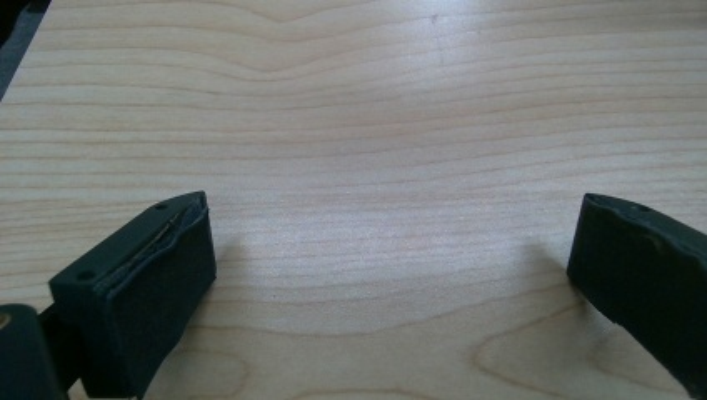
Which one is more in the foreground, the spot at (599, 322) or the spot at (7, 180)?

The spot at (599, 322).

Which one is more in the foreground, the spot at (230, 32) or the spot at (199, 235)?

The spot at (199, 235).

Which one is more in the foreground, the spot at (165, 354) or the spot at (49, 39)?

The spot at (165, 354).

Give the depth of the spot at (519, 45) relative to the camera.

~13.3 centimeters.

